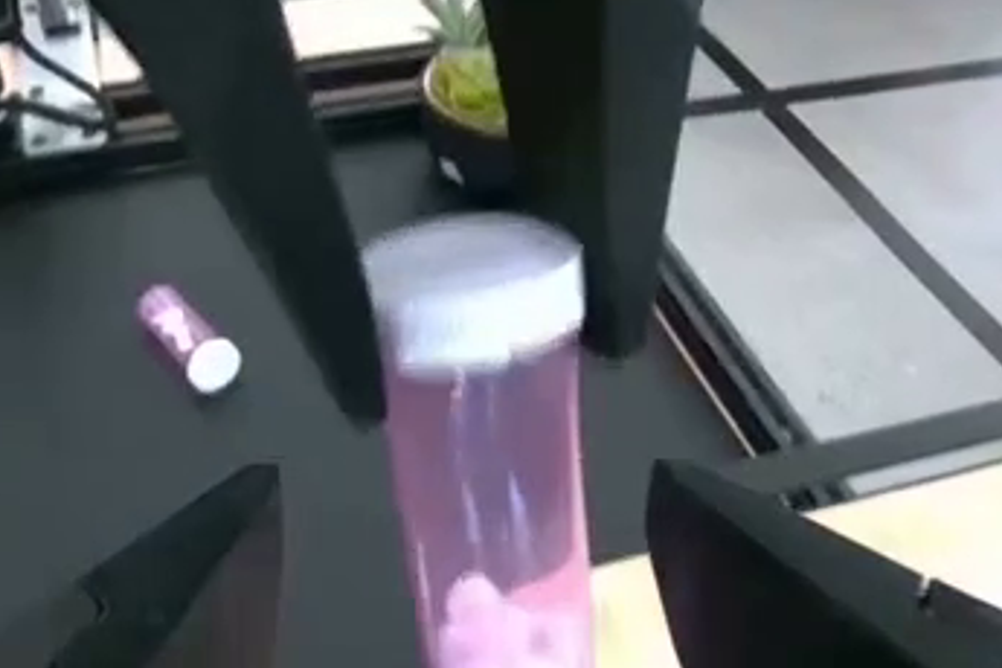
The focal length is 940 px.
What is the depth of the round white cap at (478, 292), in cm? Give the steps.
True span ≈ 2.2 cm
Opposite edges: (372, 300), (581, 285)
Span in pixels = √((581 − 372)² + (300 − 285)²) = 210 px
Distance from the camera = focal length × true span ÷ span in pixels = 940 × 2.2 ÷ 210 = 9.8 cm
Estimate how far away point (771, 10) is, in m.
2.488
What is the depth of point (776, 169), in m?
2.026
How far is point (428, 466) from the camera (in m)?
0.108
